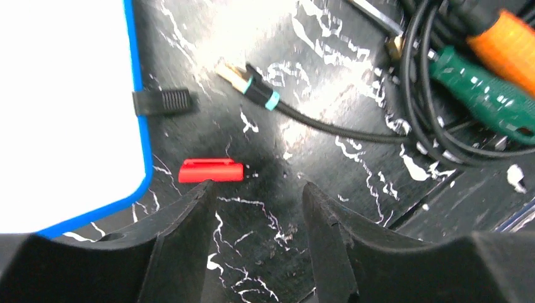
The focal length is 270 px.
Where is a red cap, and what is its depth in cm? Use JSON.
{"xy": [199, 170], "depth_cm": 17.7}
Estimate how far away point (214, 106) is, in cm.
17.9
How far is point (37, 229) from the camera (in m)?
0.115
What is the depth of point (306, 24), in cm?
17.4
